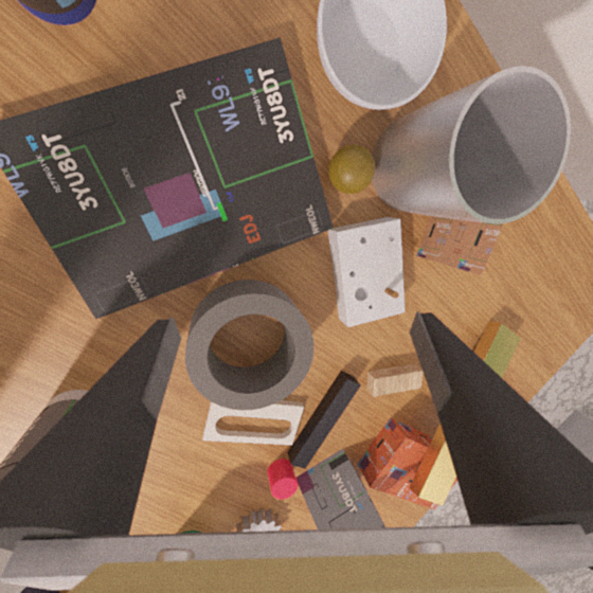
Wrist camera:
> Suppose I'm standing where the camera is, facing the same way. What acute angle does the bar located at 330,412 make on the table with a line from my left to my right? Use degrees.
approx. 58 degrees
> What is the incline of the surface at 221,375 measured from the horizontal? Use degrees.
approx. 90 degrees
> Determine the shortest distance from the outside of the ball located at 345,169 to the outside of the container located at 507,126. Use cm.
approx. 0.6 centimeters
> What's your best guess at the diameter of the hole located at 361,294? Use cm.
approx. 1.5 centimeters
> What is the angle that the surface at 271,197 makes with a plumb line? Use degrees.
approx. 90 degrees
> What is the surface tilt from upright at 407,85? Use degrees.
approx. 24 degrees
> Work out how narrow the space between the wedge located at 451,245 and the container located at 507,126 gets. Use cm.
approx. 0.9 centimeters
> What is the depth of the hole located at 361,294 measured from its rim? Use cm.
approx. 0.9 centimeters
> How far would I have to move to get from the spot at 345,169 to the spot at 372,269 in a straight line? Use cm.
approx. 9.5 centimeters
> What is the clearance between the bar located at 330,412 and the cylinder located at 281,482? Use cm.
approx. 0.9 centimeters
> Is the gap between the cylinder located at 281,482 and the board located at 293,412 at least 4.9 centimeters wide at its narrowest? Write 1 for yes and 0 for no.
0
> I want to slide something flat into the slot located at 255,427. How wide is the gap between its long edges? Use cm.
approx. 2.5 centimeters
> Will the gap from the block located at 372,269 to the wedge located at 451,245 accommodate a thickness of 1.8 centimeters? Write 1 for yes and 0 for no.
1
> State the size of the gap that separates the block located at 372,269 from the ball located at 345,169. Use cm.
approx. 3.0 centimeters
